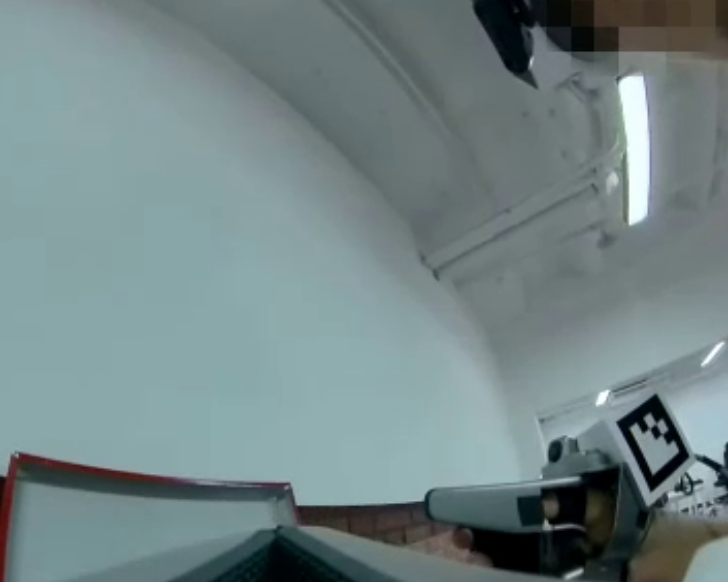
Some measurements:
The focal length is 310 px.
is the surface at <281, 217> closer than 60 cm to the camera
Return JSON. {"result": false}
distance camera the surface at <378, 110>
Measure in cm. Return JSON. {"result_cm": 165.7}
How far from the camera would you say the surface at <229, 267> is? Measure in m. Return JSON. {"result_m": 0.564}
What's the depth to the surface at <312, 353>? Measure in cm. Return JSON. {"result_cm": 64.8}
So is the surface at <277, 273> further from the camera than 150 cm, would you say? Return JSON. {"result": false}
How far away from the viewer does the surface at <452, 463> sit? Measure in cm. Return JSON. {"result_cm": 107.5}
